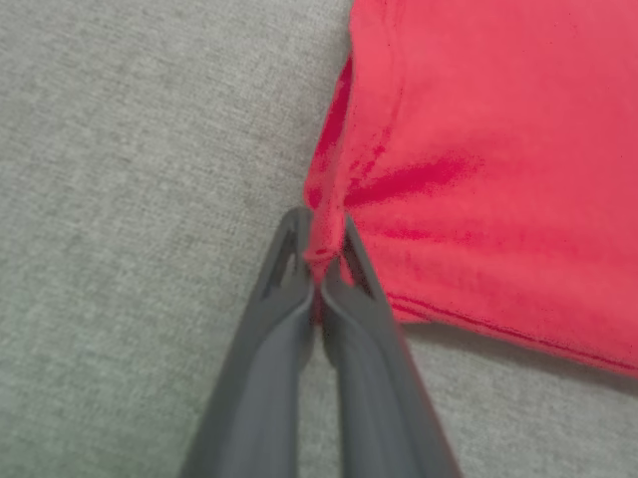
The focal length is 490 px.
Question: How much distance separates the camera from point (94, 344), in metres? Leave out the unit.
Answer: 0.098

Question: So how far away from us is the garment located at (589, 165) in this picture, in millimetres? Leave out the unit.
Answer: 167

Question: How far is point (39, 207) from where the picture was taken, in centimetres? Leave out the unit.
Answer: 10.7

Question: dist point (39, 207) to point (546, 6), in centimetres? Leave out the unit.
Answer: 22.2

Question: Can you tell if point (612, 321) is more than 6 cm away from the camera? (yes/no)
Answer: yes

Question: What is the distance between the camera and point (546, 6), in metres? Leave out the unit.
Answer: 0.213

